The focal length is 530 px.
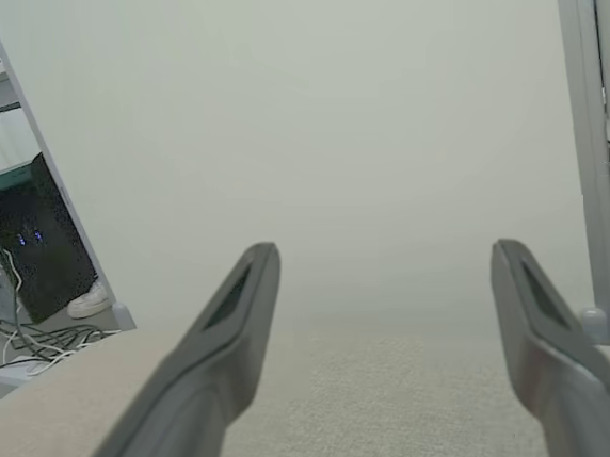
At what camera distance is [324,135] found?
2.360 feet

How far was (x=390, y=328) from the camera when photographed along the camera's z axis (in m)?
0.818

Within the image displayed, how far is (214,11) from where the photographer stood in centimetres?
71.0

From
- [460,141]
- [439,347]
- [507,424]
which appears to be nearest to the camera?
[507,424]

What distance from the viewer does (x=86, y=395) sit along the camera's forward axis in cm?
60.1

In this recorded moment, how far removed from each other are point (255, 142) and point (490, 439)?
542mm

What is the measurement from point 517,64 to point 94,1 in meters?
0.631

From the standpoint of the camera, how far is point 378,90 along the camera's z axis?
647mm

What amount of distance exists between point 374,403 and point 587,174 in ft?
1.181

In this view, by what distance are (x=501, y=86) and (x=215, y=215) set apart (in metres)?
0.512

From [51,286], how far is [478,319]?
4.058 feet

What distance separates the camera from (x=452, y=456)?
34.9cm

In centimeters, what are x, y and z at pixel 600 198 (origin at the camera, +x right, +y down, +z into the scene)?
(34.2, -3.2, 57.2)

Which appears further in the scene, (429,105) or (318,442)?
(429,105)

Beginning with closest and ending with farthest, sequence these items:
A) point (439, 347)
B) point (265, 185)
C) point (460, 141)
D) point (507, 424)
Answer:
point (507, 424) → point (439, 347) → point (460, 141) → point (265, 185)

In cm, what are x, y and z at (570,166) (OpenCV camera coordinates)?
(30.8, -7.0, 57.7)

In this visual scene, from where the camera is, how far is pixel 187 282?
101.5cm

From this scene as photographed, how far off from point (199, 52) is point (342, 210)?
30.4 centimetres

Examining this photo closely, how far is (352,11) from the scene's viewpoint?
0.612m

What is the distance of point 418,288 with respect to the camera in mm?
763

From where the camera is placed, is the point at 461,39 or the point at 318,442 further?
the point at 461,39

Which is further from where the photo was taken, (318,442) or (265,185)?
(265,185)

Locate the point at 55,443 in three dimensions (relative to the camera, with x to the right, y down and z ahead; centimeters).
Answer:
(-22.0, 19.1, 52.5)
